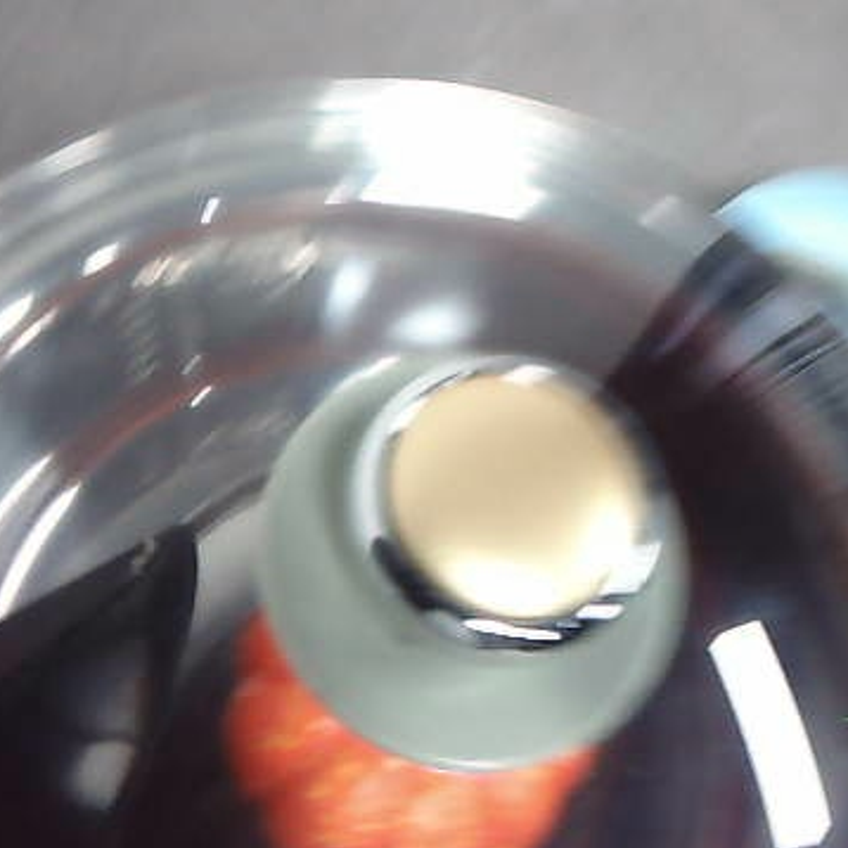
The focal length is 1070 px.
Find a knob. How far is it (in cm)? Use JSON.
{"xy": [479, 560], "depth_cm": 15.2}
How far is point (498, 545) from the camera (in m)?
0.15
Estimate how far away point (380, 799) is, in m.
0.20
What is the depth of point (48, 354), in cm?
23.3
